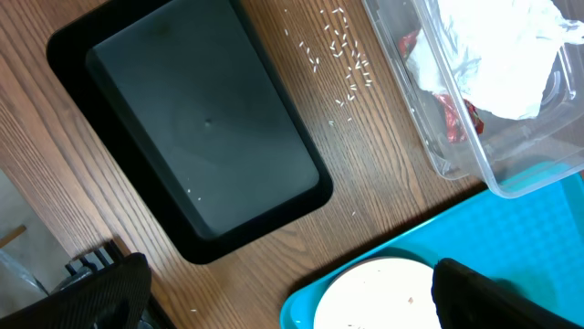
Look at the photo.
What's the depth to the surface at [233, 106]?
32.8 cm

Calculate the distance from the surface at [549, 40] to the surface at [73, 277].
58.6 cm

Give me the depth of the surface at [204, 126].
33.2 cm

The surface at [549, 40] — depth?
30.3 cm

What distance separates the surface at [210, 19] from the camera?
30.6 cm

